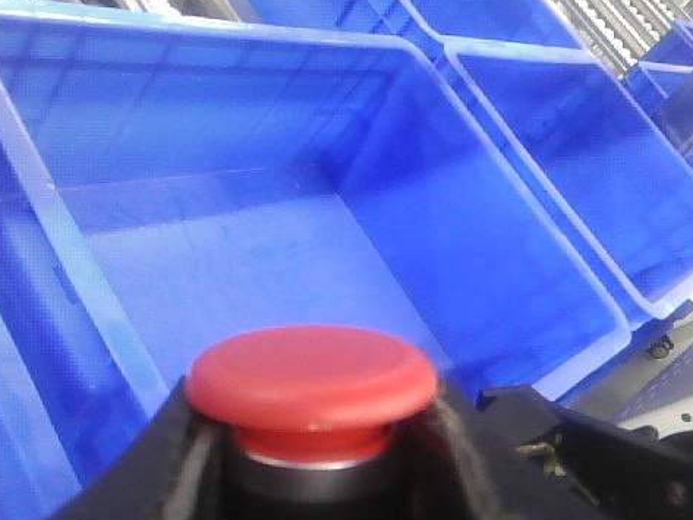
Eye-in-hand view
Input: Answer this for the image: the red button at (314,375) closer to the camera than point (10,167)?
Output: Yes.
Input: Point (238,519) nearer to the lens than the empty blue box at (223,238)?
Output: Yes.
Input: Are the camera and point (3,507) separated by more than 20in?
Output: No.
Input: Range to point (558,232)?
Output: Approximately 0.617m.
